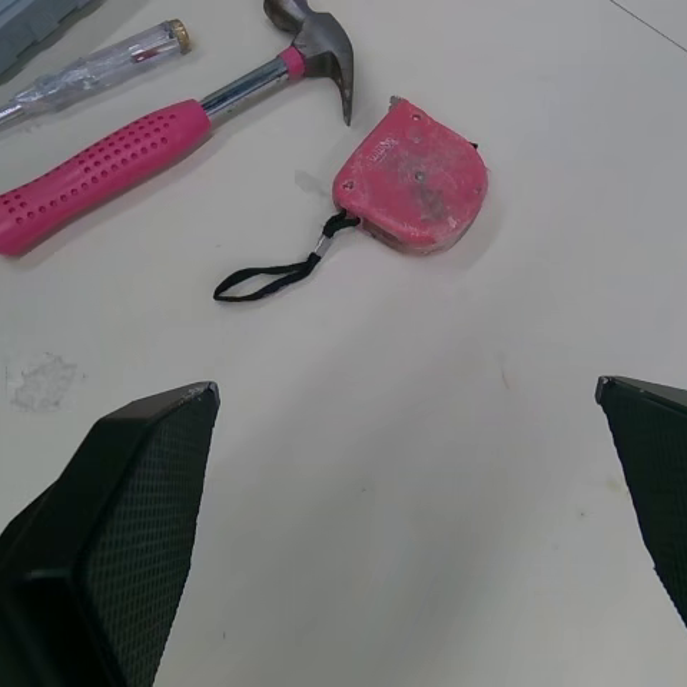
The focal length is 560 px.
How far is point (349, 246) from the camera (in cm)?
24.7
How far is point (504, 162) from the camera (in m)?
0.27
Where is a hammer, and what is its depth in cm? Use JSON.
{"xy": [16, 221], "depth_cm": 22.6}
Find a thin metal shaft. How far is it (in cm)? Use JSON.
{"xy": [261, 79], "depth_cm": 25.7}
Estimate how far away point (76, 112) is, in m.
0.26
